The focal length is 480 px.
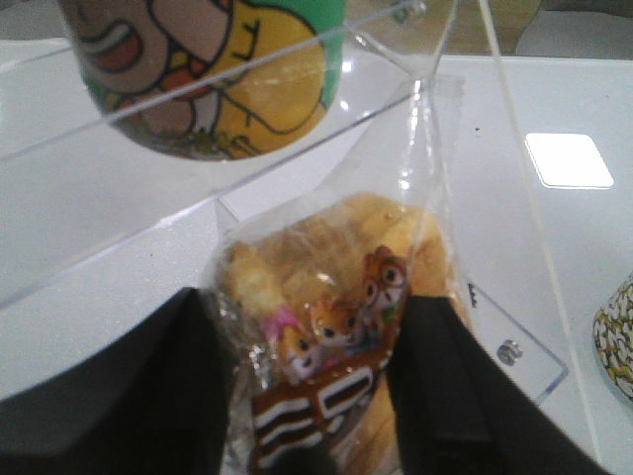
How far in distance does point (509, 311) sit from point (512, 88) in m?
0.254

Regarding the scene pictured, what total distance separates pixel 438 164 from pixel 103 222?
10.33 inches

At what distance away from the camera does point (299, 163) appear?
0.393 metres

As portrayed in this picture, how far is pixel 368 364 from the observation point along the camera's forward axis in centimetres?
9.7

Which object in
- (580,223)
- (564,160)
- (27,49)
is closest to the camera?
(580,223)

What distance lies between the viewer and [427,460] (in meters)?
0.079

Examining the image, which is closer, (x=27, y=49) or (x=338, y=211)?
(x=338, y=211)

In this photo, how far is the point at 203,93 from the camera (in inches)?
5.17

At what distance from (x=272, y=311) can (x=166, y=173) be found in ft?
0.977

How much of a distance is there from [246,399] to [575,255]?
0.326 metres

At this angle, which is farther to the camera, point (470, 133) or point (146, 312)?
point (470, 133)

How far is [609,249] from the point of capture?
35.8 cm

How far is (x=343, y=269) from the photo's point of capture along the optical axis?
10.6cm

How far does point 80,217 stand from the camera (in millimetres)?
345

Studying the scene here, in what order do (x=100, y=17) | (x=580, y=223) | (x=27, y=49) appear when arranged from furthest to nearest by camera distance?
(x=27, y=49) > (x=580, y=223) > (x=100, y=17)

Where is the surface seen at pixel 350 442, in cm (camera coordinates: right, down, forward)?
(0.7, 4.7, 10.1)

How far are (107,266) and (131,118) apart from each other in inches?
8.38

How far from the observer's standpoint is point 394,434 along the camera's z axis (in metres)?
0.106

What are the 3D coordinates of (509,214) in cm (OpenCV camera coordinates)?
(14.9, -0.1, 37.6)

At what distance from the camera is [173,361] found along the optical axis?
3.68 inches

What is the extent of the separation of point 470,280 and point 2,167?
35.5cm

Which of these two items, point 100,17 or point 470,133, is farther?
point 470,133

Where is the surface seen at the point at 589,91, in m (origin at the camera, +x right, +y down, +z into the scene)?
(0.270, -0.123, 0.484)
